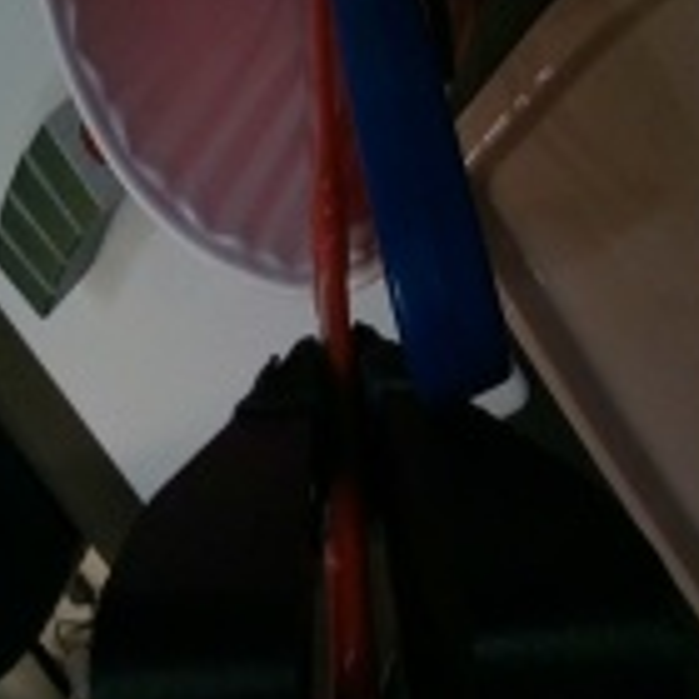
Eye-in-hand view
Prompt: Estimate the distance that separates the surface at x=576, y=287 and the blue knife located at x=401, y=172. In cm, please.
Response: About 19.0 cm, straight-line.

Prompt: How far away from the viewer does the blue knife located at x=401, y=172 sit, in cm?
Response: Roughly 10.2 cm.

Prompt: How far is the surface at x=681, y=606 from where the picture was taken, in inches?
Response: About 12.9 in from the camera.

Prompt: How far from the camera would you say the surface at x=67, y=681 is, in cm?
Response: The surface at x=67, y=681 sits about 113.1 cm away.

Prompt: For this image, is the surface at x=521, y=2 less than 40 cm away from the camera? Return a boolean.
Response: True

